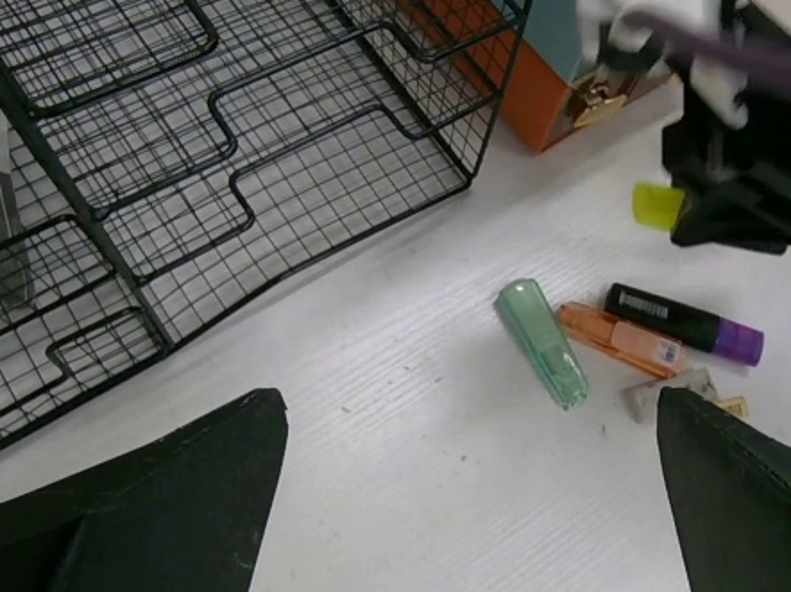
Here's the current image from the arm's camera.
Going straight to the green highlighter at (521, 306) from the purple highlighter at (693, 326), does the wrist move toward the image's right or left side? -> left
With x increasing to the right across the image, is the x-coordinate of the purple highlighter at (693, 326) less than that of the green highlighter at (521, 306)? -> no
